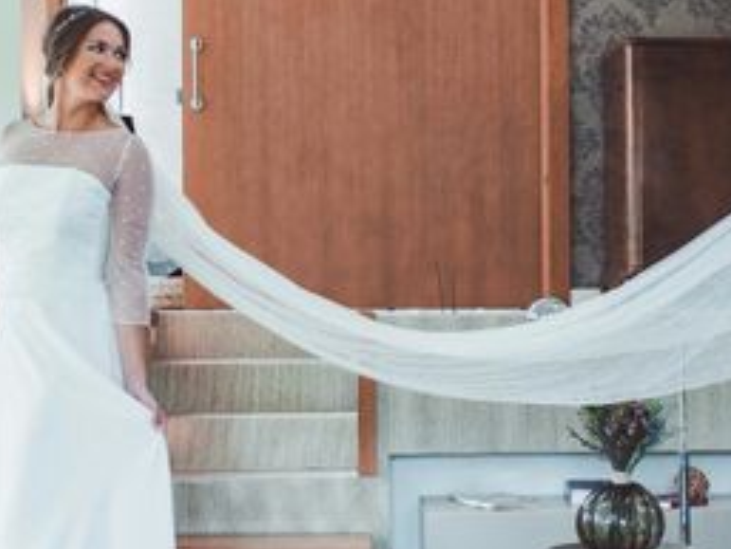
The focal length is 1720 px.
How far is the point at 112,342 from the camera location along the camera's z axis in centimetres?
379

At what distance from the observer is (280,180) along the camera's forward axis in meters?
7.76

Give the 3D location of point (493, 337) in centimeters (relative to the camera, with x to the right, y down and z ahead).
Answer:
(30, 15, 405)

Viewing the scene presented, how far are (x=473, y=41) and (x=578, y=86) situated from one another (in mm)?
518

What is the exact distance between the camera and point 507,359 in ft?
13.1

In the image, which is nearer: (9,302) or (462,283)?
(9,302)

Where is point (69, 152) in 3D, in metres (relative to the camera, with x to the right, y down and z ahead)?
(-0.65, -0.27, 3.78)

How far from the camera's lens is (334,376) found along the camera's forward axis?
20.3ft

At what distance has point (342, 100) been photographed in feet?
25.5

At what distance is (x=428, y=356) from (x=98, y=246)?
82 cm

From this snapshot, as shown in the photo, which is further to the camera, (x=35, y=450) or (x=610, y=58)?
(x=610, y=58)

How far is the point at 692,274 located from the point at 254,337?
3230 millimetres

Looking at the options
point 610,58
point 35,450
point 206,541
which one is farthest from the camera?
point 610,58

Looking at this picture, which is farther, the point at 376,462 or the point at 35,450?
the point at 376,462

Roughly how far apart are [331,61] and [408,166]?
23.1 inches

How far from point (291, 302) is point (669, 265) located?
892 millimetres

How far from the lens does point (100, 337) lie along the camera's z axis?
376 cm

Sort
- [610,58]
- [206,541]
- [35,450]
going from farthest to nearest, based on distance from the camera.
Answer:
[610,58]
[206,541]
[35,450]

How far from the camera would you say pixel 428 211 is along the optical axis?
775 cm

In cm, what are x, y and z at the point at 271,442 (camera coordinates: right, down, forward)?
(-31, 56, 575)

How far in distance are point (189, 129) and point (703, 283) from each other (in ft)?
14.4

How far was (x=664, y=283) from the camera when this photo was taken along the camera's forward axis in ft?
12.4

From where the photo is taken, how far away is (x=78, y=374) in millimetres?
3674
